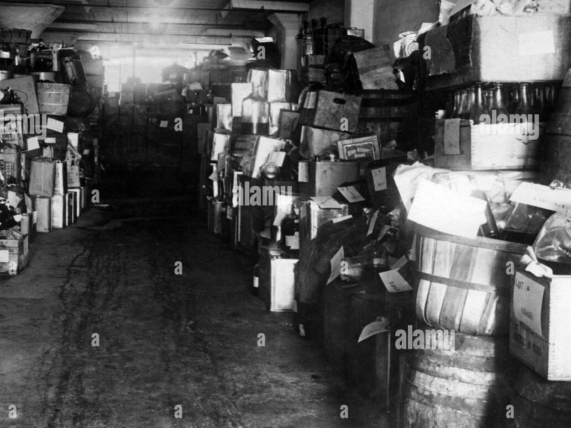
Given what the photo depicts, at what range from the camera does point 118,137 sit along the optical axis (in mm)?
13695

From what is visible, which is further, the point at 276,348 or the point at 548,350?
the point at 276,348

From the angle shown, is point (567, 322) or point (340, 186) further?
point (340, 186)

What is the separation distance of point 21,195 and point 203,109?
6336 mm

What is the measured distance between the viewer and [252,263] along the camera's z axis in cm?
651

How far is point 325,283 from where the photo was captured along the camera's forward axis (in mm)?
4115

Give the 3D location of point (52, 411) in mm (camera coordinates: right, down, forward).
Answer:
(-1060, 897, 3091)

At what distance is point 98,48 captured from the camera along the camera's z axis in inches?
831

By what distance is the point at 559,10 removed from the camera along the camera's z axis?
3250 mm

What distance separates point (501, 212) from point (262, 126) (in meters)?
4.73

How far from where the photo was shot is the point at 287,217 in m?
5.07

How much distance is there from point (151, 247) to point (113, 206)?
3.67 m

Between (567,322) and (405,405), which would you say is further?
(405,405)

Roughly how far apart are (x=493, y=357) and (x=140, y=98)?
12.9 metres

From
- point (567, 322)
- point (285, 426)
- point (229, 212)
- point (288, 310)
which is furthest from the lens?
point (229, 212)

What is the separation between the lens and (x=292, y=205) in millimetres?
5096

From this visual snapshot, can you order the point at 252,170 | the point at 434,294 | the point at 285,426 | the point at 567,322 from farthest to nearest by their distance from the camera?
the point at 252,170, the point at 285,426, the point at 434,294, the point at 567,322

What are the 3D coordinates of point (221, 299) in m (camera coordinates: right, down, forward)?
(-0.49, 0.65, 5.24)

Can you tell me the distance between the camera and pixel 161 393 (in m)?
3.37

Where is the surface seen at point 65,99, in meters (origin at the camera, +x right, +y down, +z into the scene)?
(-2.87, -1.49, 8.93)

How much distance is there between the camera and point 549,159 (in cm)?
270

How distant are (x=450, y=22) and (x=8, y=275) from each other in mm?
4302

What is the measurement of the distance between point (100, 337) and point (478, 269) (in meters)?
2.67
